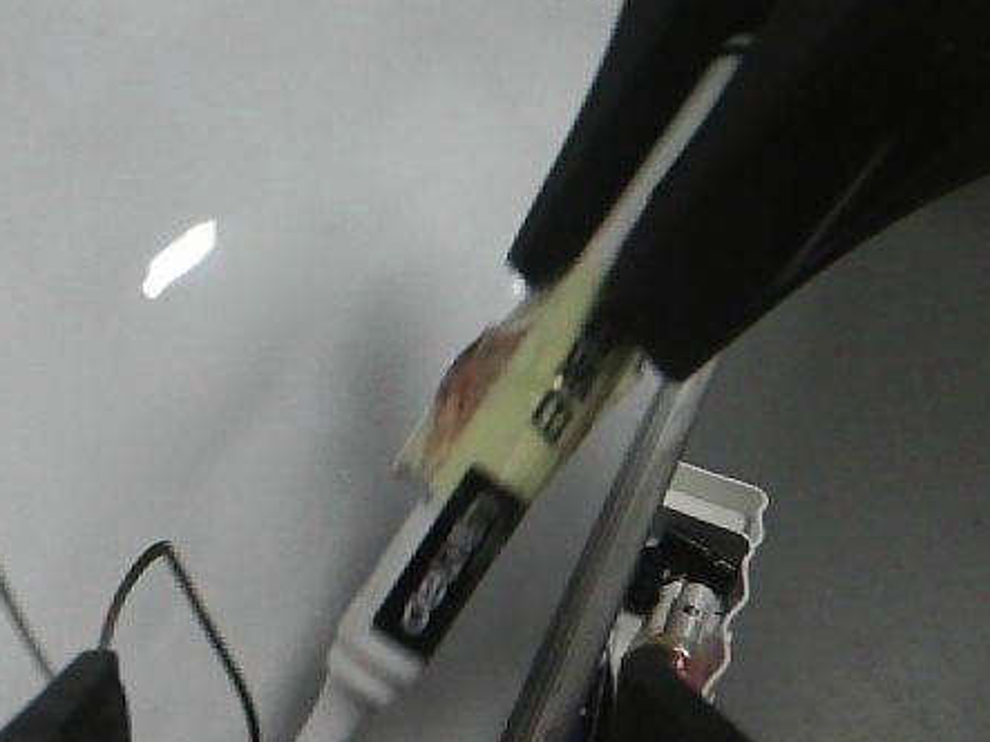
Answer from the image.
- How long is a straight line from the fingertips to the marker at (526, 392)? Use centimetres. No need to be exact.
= 7
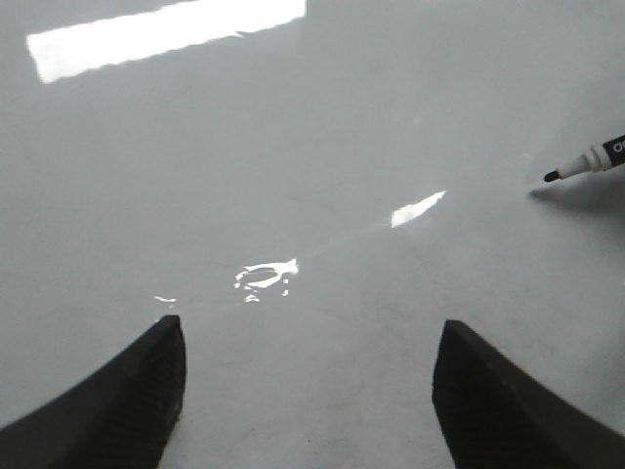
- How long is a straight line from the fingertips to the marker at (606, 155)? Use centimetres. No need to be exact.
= 21
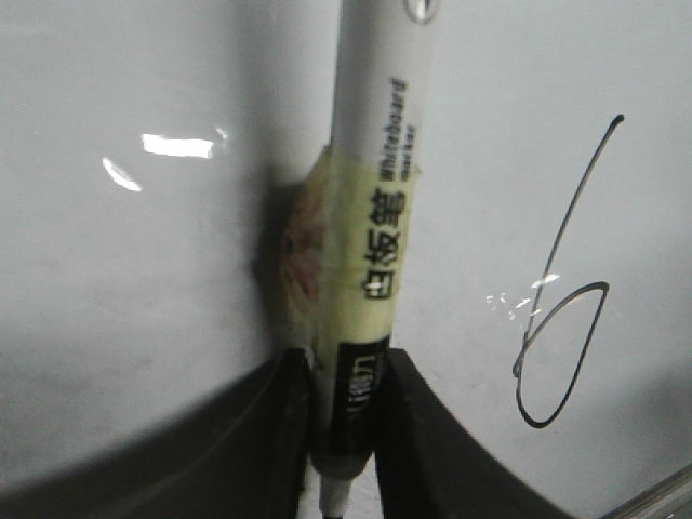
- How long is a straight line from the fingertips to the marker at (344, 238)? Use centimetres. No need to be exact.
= 5
